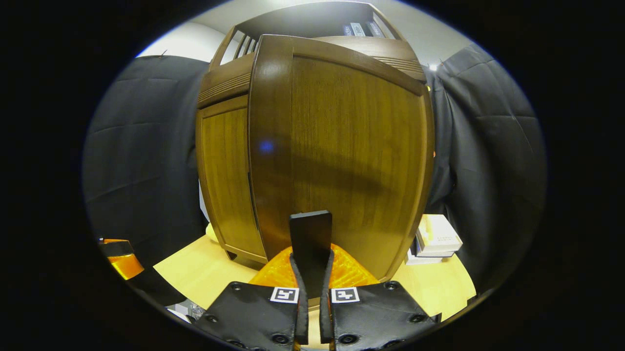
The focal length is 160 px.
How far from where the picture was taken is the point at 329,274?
8.5cm

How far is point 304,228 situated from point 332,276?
0.04 metres

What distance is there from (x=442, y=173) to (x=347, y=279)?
3.030 feet

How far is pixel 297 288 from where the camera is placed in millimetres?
66

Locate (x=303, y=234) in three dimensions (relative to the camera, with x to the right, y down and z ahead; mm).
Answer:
(-7, 44, 103)

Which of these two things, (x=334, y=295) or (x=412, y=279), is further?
(x=412, y=279)

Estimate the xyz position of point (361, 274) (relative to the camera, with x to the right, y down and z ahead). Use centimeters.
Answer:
(3.2, 7.1, 8.2)

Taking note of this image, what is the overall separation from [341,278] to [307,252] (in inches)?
1.36

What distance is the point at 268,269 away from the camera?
0.09 metres

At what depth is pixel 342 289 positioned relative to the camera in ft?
0.21

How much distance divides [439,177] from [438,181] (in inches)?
0.90

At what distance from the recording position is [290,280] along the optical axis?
0.08 metres

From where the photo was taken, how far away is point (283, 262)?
10.0cm

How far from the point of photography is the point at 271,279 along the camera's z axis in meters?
0.08

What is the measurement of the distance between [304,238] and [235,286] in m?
0.06

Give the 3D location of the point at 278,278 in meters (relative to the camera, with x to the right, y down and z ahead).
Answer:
(-0.022, 0.071, 0.079)

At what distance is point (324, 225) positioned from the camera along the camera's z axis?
0.11 metres

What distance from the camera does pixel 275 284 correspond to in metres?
0.07

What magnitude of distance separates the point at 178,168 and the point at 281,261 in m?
0.63
